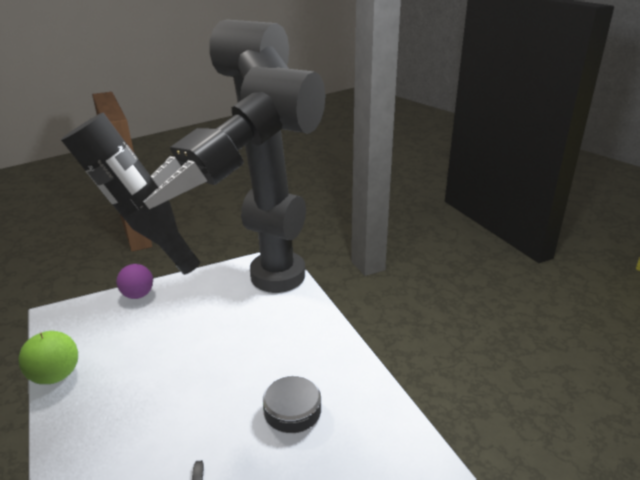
- depth order the bottle @ (x=128, y=187) vs the ball @ (x=134, y=281) - farther: The ball.
- the surface at (x=48, y=333) / the bottle @ (x=128, y=187) distance: 329 millimeters.
- the surface at (x=291, y=391) depth from viewpoint: 786 millimeters.
- the can @ (x=292, y=404) z-depth: 765 millimeters.
- the surface at (x=316, y=411) depth value: 764 millimeters.
- the surface at (x=272, y=421) or the surface at (x=320, y=134) in front: The surface at (x=272, y=421).
- the surface at (x=38, y=377)-the surface at (x=428, y=26) closer to camera: The surface at (x=38, y=377).
